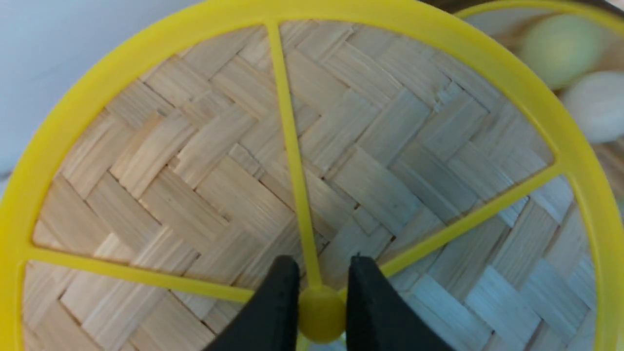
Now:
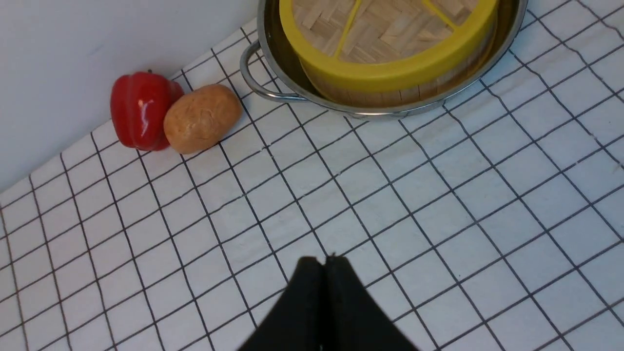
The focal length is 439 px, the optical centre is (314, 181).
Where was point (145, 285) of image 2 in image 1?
out of view
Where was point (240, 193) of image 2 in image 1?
out of view
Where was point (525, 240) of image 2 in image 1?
out of view
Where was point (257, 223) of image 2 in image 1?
out of view
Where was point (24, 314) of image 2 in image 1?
out of view
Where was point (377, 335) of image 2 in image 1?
on the gripper
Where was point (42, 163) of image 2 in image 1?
out of view
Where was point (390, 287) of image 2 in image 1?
out of view
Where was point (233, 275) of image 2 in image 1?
out of view
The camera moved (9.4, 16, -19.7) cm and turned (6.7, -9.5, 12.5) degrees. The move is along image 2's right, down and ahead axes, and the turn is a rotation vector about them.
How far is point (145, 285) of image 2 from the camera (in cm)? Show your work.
Match in image 1: out of view, so can't triangulate
Depth ≈ 48.0 cm
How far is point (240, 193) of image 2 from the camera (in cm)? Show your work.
Match in image 1: out of view, so can't triangulate
Depth ≈ 49.7 cm
